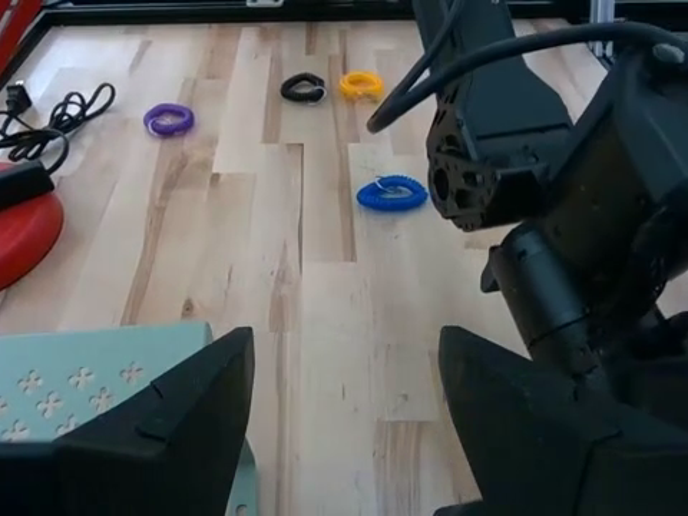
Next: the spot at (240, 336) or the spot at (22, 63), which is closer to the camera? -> spot at (240, 336)
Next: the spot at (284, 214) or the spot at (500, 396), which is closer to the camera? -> spot at (500, 396)
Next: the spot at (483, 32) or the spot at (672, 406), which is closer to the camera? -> spot at (672, 406)
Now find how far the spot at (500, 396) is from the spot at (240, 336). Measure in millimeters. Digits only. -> 52
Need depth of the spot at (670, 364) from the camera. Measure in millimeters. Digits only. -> 176
